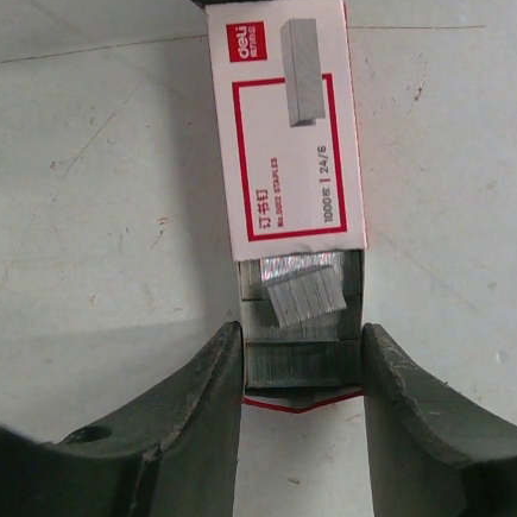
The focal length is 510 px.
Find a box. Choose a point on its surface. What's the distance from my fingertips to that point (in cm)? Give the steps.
Where the fingertips would meet: pixel (303, 333), depth ≈ 14.9 cm
Box: pixel (276, 39), depth ≈ 13.7 cm
Ahead = object depth - fingertip depth = 13.7 - 14.9 = -1.2 cm
Right of the fingertips ≈ -0.7 cm
Down from the fingertips ≈ -8.0 cm
Straight-line distance = √(ahead² + right² + down²) = √((-1.2)² + (-0.7)² + (-8.0)²) = 8.1 cm
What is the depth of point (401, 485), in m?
0.08
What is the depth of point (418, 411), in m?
0.08
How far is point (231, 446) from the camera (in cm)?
11.2
